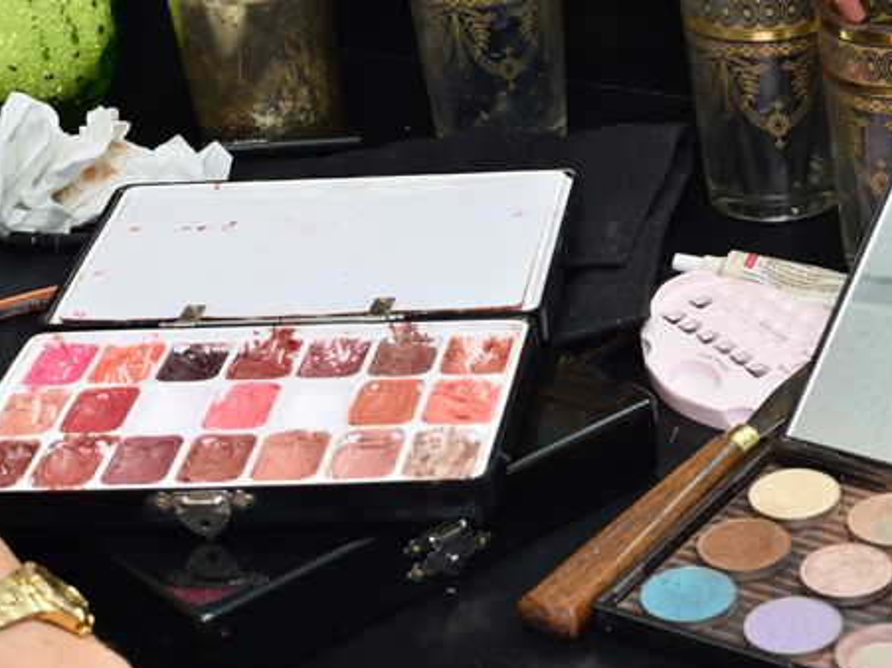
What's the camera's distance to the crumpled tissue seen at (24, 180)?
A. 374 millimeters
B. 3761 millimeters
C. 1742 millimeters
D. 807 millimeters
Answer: D
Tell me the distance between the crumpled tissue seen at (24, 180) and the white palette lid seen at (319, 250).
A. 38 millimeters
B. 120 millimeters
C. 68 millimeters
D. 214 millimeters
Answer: B
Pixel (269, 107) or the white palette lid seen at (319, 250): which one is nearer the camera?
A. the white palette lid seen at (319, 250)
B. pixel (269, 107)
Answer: A
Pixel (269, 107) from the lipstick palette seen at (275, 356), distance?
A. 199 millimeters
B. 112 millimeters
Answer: A
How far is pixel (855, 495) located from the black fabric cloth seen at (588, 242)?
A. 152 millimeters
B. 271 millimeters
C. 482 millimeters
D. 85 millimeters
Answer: A
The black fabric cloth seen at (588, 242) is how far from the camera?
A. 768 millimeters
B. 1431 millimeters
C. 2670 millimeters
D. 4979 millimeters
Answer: A
